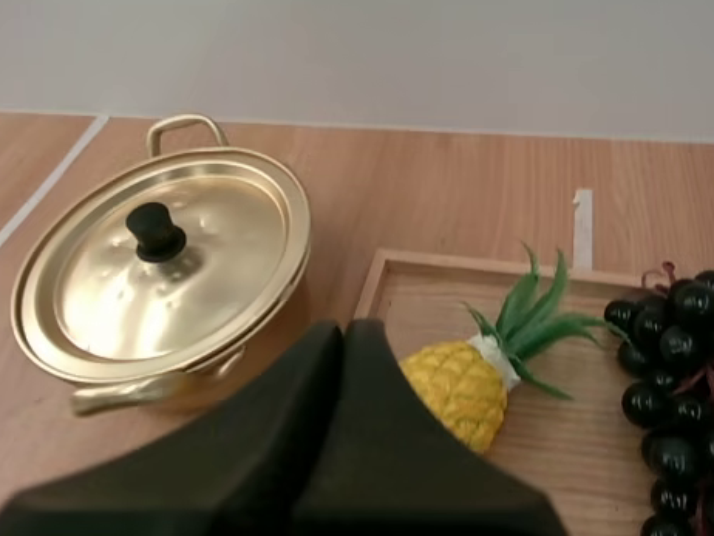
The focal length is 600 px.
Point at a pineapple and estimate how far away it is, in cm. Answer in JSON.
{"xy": [462, 379], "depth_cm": 27.3}
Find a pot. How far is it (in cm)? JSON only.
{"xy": [159, 294], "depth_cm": 31.8}
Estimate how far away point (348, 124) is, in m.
0.523
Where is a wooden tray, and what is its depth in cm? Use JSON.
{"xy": [575, 448], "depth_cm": 30.0}
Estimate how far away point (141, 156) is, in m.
0.530
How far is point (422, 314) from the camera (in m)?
0.367
